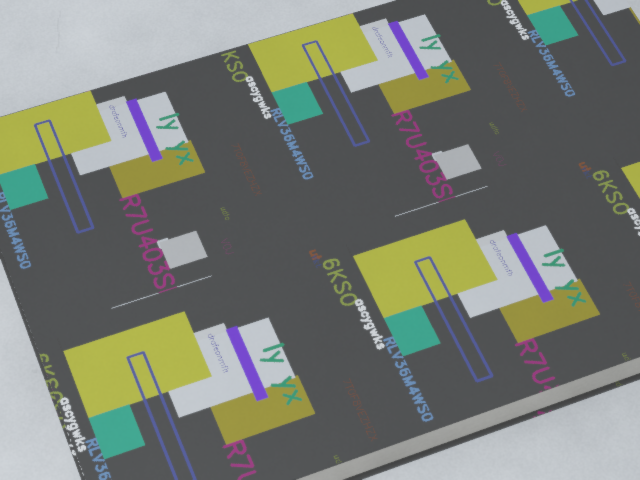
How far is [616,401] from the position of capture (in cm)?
50.0

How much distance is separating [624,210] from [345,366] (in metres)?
0.097

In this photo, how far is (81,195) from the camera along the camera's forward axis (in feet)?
1.695

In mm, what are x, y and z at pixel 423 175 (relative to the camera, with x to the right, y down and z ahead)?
(30, -19, 523)

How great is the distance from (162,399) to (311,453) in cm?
4.3

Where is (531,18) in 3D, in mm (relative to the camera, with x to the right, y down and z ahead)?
(66, -69, 558)

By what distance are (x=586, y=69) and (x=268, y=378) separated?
5.74 inches

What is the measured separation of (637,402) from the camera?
500 mm

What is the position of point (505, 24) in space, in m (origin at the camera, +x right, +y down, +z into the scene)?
(0.058, -0.067, 0.557)

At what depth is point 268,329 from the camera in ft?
1.617

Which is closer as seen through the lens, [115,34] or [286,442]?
[286,442]

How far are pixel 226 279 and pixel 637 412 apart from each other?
0.121m

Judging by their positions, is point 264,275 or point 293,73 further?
point 293,73

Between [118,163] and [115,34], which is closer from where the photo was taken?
[118,163]

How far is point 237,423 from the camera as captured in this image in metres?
0.476

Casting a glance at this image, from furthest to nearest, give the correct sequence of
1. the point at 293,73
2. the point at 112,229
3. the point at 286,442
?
the point at 293,73 > the point at 112,229 > the point at 286,442

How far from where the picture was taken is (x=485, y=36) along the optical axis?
0.554 metres

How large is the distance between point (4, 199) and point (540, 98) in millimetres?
163

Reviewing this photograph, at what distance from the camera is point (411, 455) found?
1.601 ft

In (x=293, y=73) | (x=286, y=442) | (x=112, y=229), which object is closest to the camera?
(x=286, y=442)

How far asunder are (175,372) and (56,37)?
0.139 meters

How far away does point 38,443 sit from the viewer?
489mm

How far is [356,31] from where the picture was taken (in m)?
0.554
